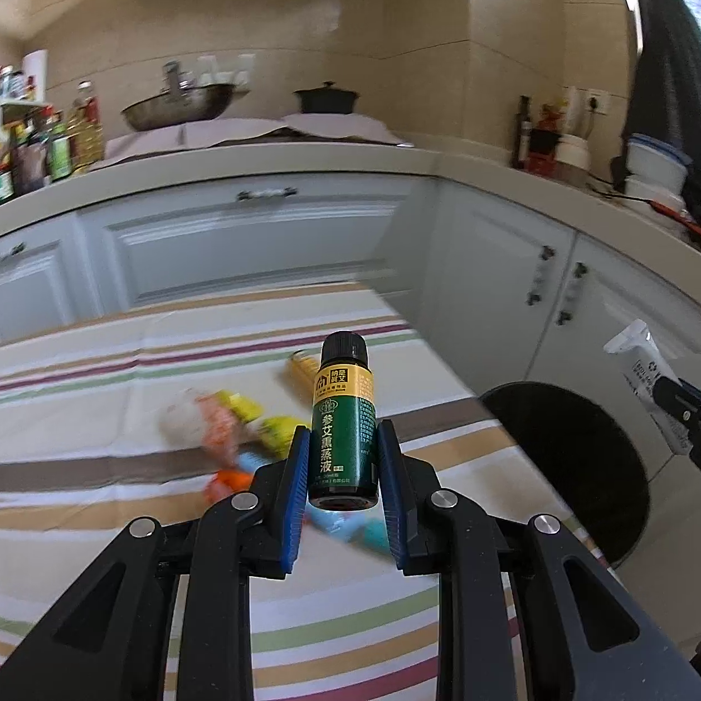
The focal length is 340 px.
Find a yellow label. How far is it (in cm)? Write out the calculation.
Pixel: (339, 380)
Edges: (314, 384), (372, 383)
Span in pixels = sqrt((372 - 314)^2 + (384 - 383)^2) = 58 px
Actual span: about 2.2 cm
Distance from the camera = focal length * actual span / span in pixels = 340 * 2.2 / 58 = 12.9 cm
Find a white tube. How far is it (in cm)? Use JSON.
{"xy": [627, 355], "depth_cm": 16.3}
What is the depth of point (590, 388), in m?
0.484
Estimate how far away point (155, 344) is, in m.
0.328
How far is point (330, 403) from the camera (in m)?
0.119
